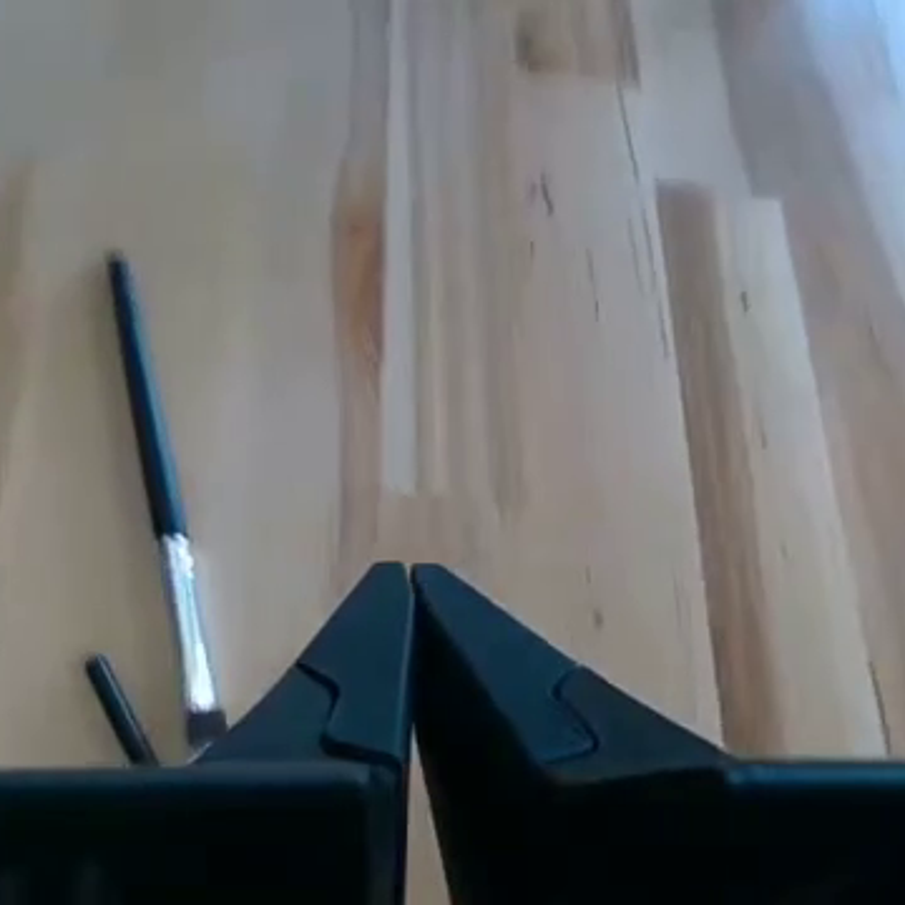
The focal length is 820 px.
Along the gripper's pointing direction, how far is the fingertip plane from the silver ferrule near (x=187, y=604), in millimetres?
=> 72 mm
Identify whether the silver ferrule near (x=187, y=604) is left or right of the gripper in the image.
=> Left
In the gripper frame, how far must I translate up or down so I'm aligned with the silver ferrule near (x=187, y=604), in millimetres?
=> Down: 46 mm
